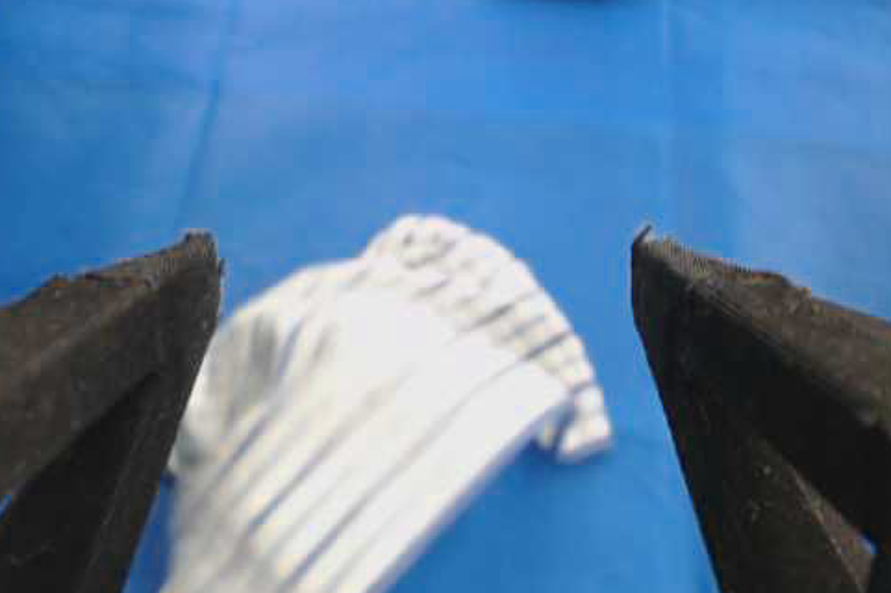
Q1. Determine the length of the towel. A rough figure will do.
A1. 9 inches.

Q2. What's the camera depth reading for the towel? A rough figure will do.
A2. 22 inches.

